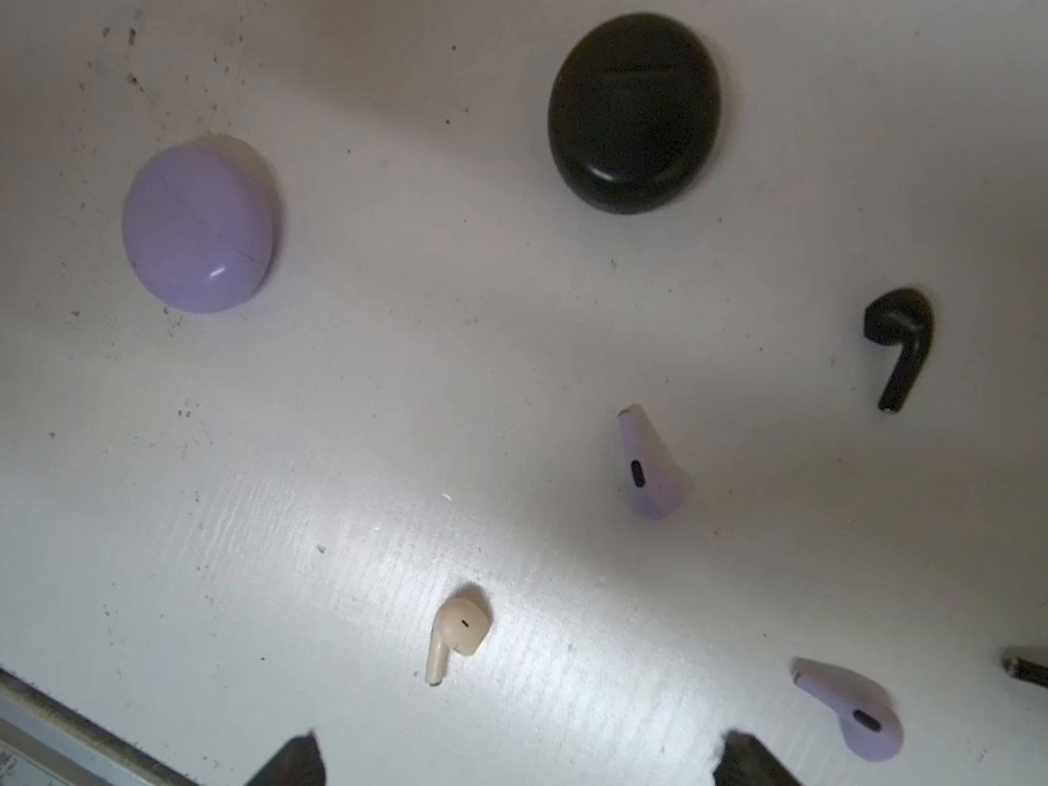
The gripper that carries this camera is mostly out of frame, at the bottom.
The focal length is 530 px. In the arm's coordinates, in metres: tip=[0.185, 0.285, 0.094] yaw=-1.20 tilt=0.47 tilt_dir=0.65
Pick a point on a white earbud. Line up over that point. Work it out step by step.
White earbud: at (462, 623)
Going straight down, the gripper lands at: (550, 615)
Gap right in the image ~ -0.027 m
Gap up in the image ~ 0.000 m
Image right, in the arm's axes = (cos(yaw), sin(yaw)) = (cos(-1.20), sin(-1.20)) = (0.362, -0.932)
Image up, in the arm's axes = (-sin(yaw), cos(yaw)) = (0.932, 0.362)
Move = gap right * image right + gap up * image up = -0.027 * (0.362, -0.932) + 0.000 * (0.932, 0.362) = (-0.010, 0.025) m
Target = tip + move = (0.185, 0.285) + (-0.010, 0.025) = (0.175, 0.310) m
Distance to move = sqrt((-0.010)**2 + 0.025**2) = 0.027 m
Lined up before the move (within 0.02 m)? 0.027 >= 0.02, so no
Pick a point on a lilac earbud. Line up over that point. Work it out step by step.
Lilac earbud: at (848, 692)
Going straight down, the gripper lands at: (550, 615)
Gap right in the image ~ 0.092 m
Gap up in the image ~ -0.018 m
Image right, in the arm's axes = (cos(yaw), sin(yaw)) = (cos(-1.20), sin(-1.20)) = (0.362, -0.932)
Image up, in the arm's axes = (-sin(yaw), cos(yaw)) = (0.932, 0.362)
Move = gap right * image right + gap up * image up = 0.092 * (0.362, -0.932) + (-0.018) * (0.932, 0.362) = (0.017, -0.092) m
Target = tip + move = (0.185, 0.285) + (0.017, -0.092) = (0.202, 0.193) m
Distance to move = sqrt(0.017**2 + (-0.092)**2) = 0.094 m
Lined up before the move (within 0.02 m)? 0.094 >= 0.02, so no
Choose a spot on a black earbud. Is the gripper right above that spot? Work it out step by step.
Black earbud: at (901, 319)
Going straight down, the gripper lands at: (550, 615)
Gap right in the image ~ 0.101 m
Gap up in the image ~ 0.085 m
Image right, in the arm's axes = (cos(yaw), sin(yaw)) = (cos(-1.20), sin(-1.20)) = (0.362, -0.932)
Image up, in the arm's axes = (-sin(yaw), cos(yaw)) = (0.932, 0.362)
Move = gap right * image right + gap up * image up = 0.101 * (0.362, -0.932) + 0.085 * (0.932, 0.362) = (0.116, -0.063) m
Target = tip + move = (0.185, 0.285) + (0.116, -0.063) = (0.301, 0.222) m
Distance to move = sqrt(0.116**2 + (-0.063)**2) = 0.132 m
Lined up (within 0.02 m)? 0.132 >= 0.02, so no
